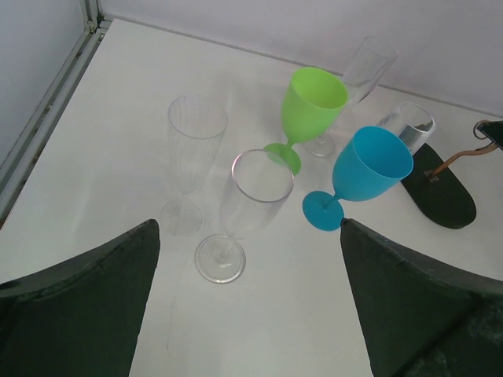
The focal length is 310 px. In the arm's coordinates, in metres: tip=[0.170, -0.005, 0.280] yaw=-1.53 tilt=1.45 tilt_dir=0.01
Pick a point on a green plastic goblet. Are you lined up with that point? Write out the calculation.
Green plastic goblet: pixel (306, 110)
Spot straight below the gripper: (197, 323)
Offset right in the picture ≈ 0.107 m
Offset up in the picture ≈ 0.237 m
Picture right, in the arm's axes = (cos(yaw), sin(yaw)) = (cos(-1.53), sin(-1.53)) = (0.041, -0.999)
Picture up, in the arm's axes = (-sin(yaw), cos(yaw)) = (0.999, 0.041)
Move = offset right × picture right + offset up × picture up = 0.107 × (0.041, -0.999) + 0.237 × (0.999, 0.041) = (0.241, -0.097) m
Target = tip + move = (0.170, -0.005) + (0.241, -0.097) = (0.411, -0.102) m
Distance to move = √(0.241² + (-0.097)²) = 0.260 m
Lined up (within 0.02 m)? 0.260 ≥ 0.02, so no
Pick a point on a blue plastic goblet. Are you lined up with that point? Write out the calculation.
Blue plastic goblet: pixel (374, 161)
Spot straight below the gripper: (197, 323)
Offset right in the picture ≈ 0.214 m
Offset up in the picture ≈ 0.194 m
Picture right, in the arm's axes = (cos(yaw), sin(yaw)) = (cos(-1.53), sin(-1.53)) = (0.041, -0.999)
Picture up, in the arm's axes = (-sin(yaw), cos(yaw)) = (0.999, 0.041)
Move = offset right × picture right + offset up × picture up = 0.214 × (0.041, -0.999) + 0.194 × (0.999, 0.041) = (0.203, -0.206) m
Target = tip + move = (0.170, -0.005) + (0.203, -0.206) = (0.373, -0.211) m
Distance to move = √(0.203² + (-0.206)²) = 0.289 m
Lined up (within 0.02 m)? 0.289 ≥ 0.02, so no
